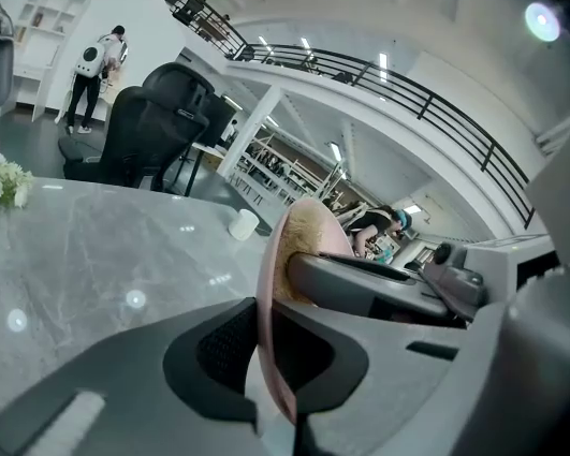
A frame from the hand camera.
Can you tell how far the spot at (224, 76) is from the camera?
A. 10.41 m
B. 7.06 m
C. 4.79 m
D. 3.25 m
D

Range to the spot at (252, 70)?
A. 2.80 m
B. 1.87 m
A

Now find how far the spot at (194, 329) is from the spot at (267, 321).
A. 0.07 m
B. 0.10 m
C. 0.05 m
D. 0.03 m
C

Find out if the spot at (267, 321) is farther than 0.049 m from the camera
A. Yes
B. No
A

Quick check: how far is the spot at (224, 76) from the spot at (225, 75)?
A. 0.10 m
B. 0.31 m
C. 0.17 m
A

